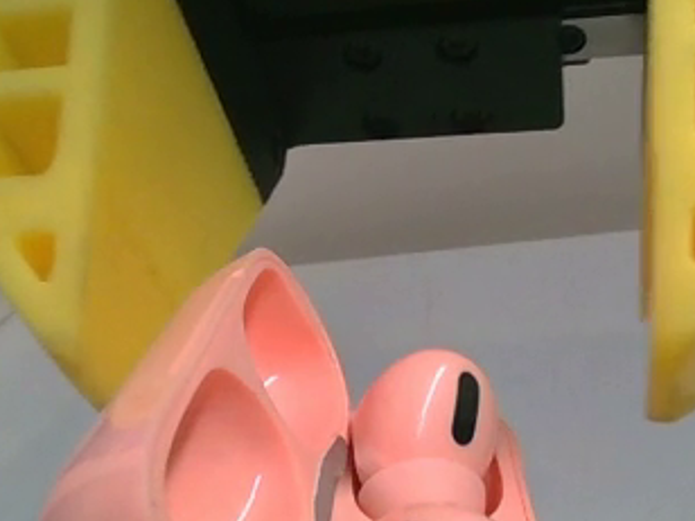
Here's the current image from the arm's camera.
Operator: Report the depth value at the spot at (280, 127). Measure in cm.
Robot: Depth: 16.7cm.
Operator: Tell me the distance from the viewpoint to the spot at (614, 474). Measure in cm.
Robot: The spot at (614, 474) sits about 39.9cm away.
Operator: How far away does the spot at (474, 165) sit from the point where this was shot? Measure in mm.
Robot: That's 704mm.
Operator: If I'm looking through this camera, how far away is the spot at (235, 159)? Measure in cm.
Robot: 14.5cm.
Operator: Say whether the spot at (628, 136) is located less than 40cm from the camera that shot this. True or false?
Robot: false
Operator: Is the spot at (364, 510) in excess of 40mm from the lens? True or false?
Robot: true
